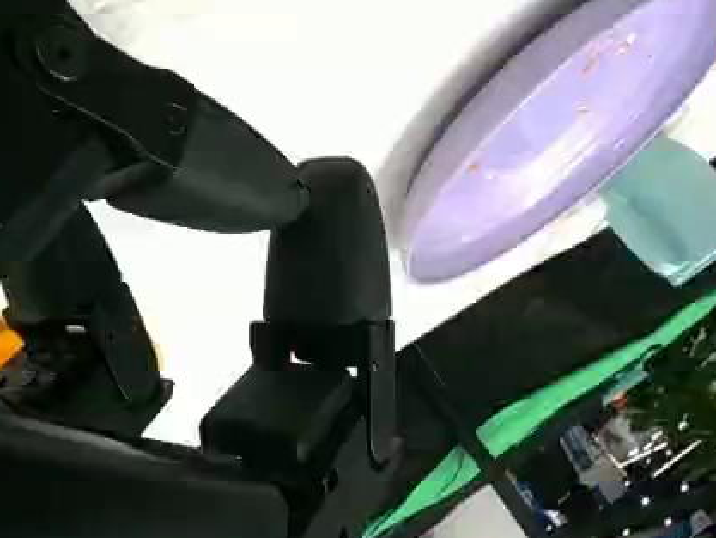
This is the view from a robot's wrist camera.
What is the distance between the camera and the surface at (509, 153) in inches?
14.4 in
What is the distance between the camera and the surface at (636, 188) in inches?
20.1 in
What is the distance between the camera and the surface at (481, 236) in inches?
16.2 in
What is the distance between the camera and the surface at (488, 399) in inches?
35.2 in
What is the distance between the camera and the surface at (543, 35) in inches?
10.6 in
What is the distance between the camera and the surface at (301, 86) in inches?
8.7 in
